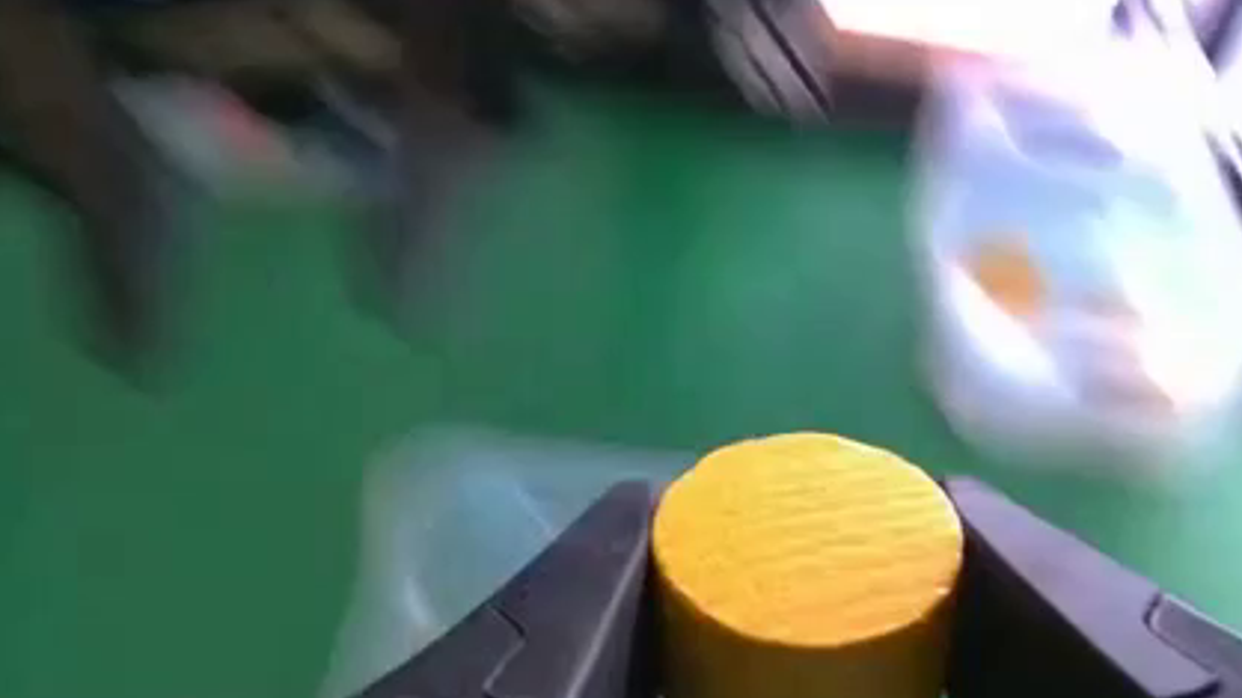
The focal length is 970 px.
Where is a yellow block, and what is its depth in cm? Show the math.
Pixel: (803, 545)
Edge pixels: (667, 659), (943, 659)
Size in the image = 943 - 667 = 276 px
Physical size ≈ 2.5 cm
Depth = focal length · physical size / size in the image = 970 · 2.5 / 276 = 8.8 cm
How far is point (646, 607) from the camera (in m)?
0.09
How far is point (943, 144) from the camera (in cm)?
50.9
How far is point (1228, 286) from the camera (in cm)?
47.2
